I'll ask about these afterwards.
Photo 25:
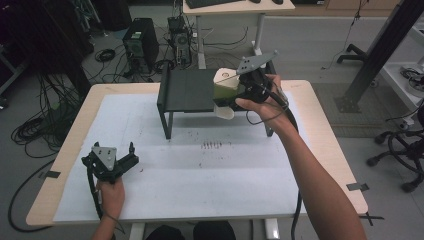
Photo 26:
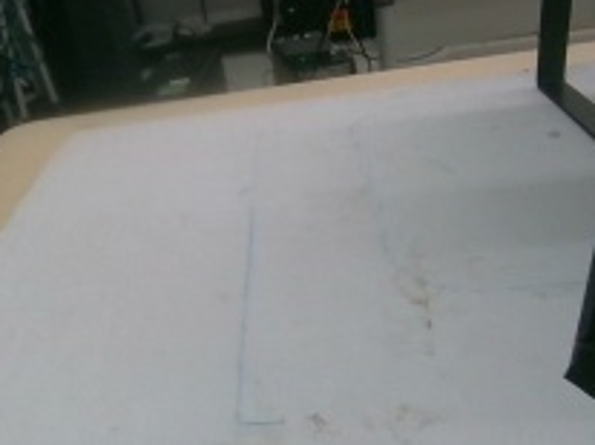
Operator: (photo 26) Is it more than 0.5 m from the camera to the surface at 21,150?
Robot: No.
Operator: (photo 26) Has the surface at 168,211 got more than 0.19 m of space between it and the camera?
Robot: Yes.
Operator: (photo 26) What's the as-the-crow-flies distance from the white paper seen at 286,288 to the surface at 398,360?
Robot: I get 0.053 m.
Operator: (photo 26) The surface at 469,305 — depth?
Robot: I'd say 0.217 m.
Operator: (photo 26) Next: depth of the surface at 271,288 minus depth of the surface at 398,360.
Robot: By about 0.036 m.
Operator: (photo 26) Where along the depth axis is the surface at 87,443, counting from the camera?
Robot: It's roughly 0.178 m from the lens.
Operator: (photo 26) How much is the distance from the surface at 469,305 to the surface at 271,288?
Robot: 0.068 m
